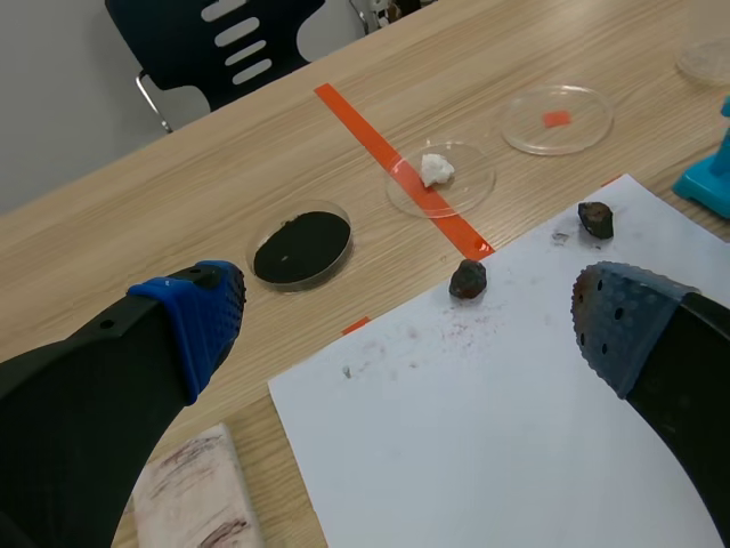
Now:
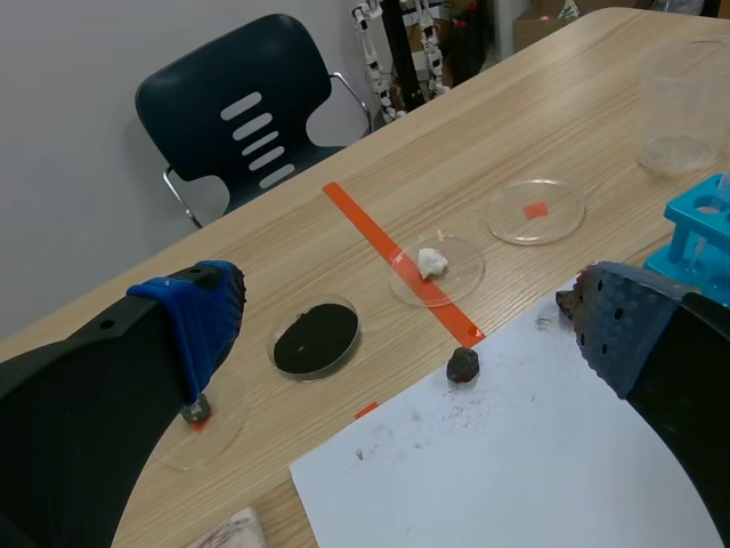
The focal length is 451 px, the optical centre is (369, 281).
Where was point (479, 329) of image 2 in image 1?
[487, 243]
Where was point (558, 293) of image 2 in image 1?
[581, 205]
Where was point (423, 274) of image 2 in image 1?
[426, 182]
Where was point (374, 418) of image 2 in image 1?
[365, 334]
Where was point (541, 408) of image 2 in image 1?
[555, 328]
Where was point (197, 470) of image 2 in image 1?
hidden
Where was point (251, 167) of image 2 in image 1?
[234, 80]
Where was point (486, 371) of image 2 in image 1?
[494, 287]
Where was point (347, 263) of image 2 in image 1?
[339, 169]
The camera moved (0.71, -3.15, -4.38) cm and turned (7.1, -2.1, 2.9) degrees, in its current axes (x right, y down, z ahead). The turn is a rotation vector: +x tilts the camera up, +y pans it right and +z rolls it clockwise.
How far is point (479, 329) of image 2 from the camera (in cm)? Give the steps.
Same point in image 1: (487, 243)
Lens distortion: small
Corrected for the turn = (487, 243) rotated by (-7.1, 2.1, -2.9) degrees = (504, 292)
Shift in y = 292 − 329 = -37 px
Pixels from centre = 292 − 281 = 11 px
Depth = (focal length × move down − pixels from centre × move ahead) ÷ shift = (451 × (-3.15) − 11 × (-4.38)) ÷ (-37) = (-1420.65 − (-48.18)) ÷ (-37) = -1372.47 ÷ (-37) = 37.1 cm
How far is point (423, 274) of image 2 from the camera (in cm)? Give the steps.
Same point in image 1: (426, 182)
Lens distortion: small
Corrected for the turn = (426, 182) rotated by (-7.1, 2.1, -2.9) degrees = (438, 236)
Shift in y = 236 − 274 = -38 px
Pixels from centre = 236 − 281 = -45 px
Depth = (focal length × move down − pixels from centre × move ahead) ÷ shift = (451 × (-3.15) − (-45) × (-4.38)) ÷ (-38) = (-1420.65 − 197.1) ÷ (-38) = -1617.75 ÷ (-38) = 42.6 cm
